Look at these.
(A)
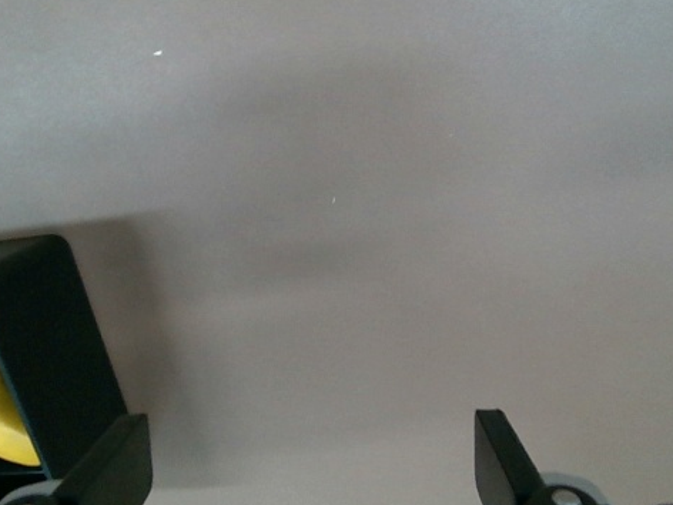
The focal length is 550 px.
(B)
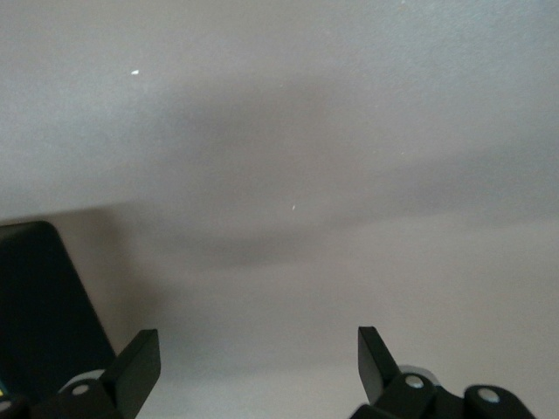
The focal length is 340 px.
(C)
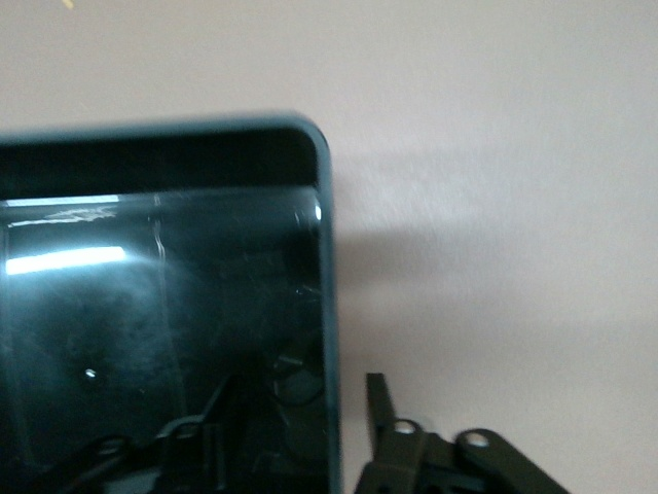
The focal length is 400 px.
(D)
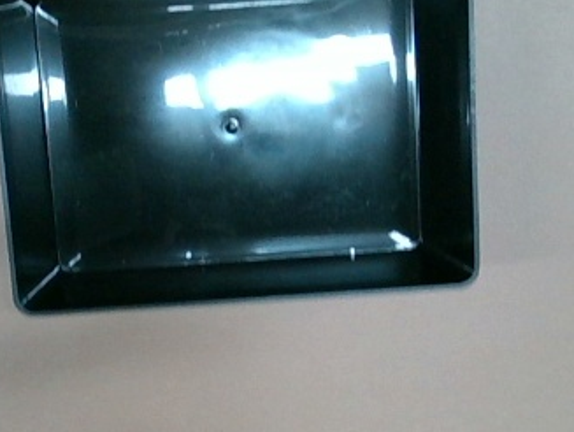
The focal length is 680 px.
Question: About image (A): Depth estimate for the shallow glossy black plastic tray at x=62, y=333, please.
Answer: around 40.3 centimeters

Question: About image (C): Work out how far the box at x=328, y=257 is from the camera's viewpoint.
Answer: around 13.2 centimeters

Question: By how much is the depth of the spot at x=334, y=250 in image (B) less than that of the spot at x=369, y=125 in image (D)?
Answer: 28.5 centimeters

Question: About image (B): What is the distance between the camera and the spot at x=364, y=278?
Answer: around 28.0 centimeters

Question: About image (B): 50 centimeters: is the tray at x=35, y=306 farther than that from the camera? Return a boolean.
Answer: false

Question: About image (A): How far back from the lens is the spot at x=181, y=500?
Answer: around 51.4 centimeters

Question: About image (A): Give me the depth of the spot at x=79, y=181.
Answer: around 40.1 centimeters

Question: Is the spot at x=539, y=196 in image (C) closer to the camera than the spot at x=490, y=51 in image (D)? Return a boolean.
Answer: true

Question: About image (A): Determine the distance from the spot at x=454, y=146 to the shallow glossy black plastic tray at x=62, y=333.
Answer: around 30.4 centimeters

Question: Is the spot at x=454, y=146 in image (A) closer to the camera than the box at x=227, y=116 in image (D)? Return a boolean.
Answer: true

